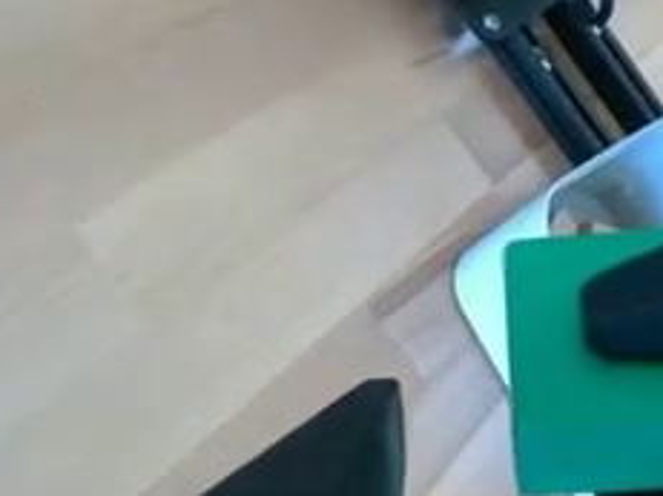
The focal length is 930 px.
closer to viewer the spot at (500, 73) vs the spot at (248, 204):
the spot at (248, 204)
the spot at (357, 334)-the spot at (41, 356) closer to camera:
the spot at (41, 356)
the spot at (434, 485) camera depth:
40.5 cm
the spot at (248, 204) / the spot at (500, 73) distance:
17.9 cm
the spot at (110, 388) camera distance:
36.0 cm
